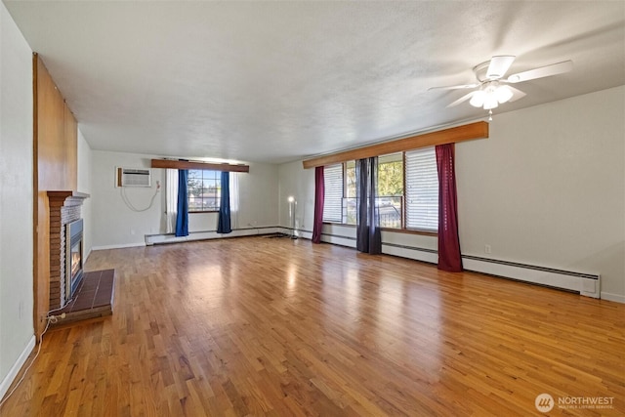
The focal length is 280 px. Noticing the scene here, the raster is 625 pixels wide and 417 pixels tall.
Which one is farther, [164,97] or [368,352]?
[164,97]

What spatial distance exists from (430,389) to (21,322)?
2889 mm

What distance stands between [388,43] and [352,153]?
4.15 meters

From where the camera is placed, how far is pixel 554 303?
3.14 m

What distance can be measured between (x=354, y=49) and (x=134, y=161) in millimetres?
6800

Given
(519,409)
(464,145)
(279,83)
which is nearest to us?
(519,409)

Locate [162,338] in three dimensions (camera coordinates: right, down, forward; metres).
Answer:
(-1.30, 1.12, 2.39)

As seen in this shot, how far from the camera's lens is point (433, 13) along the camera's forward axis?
71.2 inches

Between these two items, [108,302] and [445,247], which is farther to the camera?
[445,247]

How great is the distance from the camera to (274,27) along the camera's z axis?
77.0 inches

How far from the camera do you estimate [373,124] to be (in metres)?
4.46

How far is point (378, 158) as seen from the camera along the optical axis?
5938mm

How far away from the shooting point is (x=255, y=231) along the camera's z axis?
9055 mm

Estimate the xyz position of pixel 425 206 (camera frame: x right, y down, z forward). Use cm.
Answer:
(208, -4, 510)

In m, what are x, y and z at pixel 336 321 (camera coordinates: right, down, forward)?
(0.23, 1.11, 2.70)

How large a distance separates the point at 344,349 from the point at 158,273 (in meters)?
3.57

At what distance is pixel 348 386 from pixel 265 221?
7724 mm

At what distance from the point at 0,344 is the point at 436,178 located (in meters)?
5.40

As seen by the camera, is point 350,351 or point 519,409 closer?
point 519,409

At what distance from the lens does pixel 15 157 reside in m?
1.89

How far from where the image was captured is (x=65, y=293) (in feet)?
9.35

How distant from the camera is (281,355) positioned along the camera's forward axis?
2113 millimetres

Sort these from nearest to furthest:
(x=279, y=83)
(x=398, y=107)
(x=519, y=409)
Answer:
(x=519, y=409) → (x=279, y=83) → (x=398, y=107)
